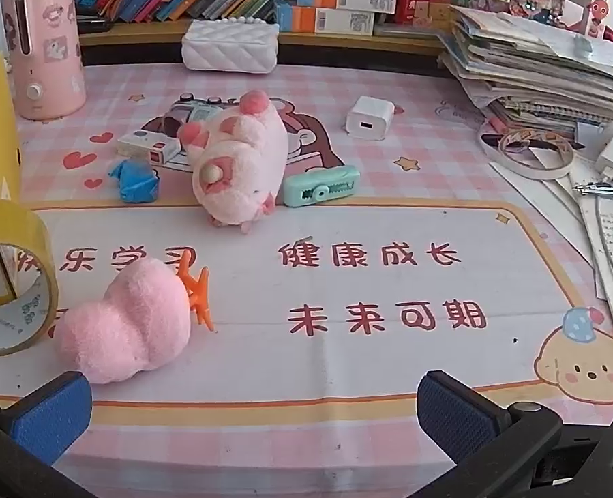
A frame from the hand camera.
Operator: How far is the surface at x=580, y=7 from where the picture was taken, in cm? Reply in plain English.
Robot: The z-distance from the camera to the surface at x=580, y=7 is 76.1 cm.
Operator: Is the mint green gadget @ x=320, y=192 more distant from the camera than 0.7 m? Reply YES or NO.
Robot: NO
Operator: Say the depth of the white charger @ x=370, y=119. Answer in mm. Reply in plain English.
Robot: Looking through the camera, the white charger @ x=370, y=119 is about 514 mm away.
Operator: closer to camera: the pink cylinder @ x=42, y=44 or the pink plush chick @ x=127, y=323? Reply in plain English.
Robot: Of the pink cylinder @ x=42, y=44 and the pink plush chick @ x=127, y=323, nearest the camera position is the pink plush chick.
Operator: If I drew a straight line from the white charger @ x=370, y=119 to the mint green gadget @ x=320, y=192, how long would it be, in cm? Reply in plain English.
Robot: The distance separating the white charger @ x=370, y=119 and the mint green gadget @ x=320, y=192 is roughly 14.6 cm.
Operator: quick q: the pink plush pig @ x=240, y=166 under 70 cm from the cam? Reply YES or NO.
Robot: YES
